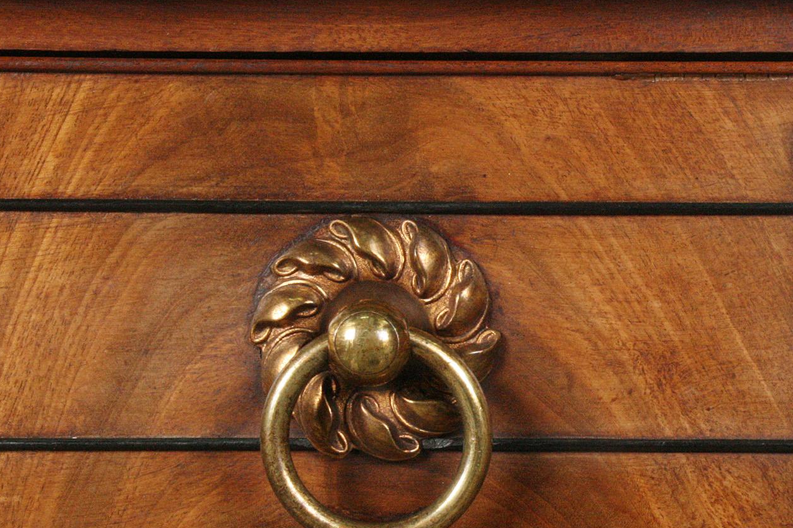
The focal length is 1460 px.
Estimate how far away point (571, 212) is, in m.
0.330
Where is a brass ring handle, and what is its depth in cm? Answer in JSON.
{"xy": [375, 362], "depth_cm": 30.2}
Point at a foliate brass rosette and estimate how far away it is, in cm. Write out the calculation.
Location: (405, 290)
Edge pixels: (359, 216), (388, 458)
Size in pixels = √((388 − 359)² + (458 − 216)²) = 244 px
Real size ≈ 5.4 cm
Depth = focal length × real size ÷ size in pixels = 1460 × 5.4 ÷ 244 = 32.3 cm
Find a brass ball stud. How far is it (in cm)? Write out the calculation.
Location: (368, 344)
Edge pixels: (360, 303), (375, 386)
Size in pixels = √((375 − 360)² + (386 − 303)²) = 84 px
Real size ≈ 1.7 cm
Depth = focal length × real size ÷ size in pixels = 1460 × 1.7 ÷ 84 = 29.5 cm
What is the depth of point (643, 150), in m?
0.330
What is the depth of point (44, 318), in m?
0.327
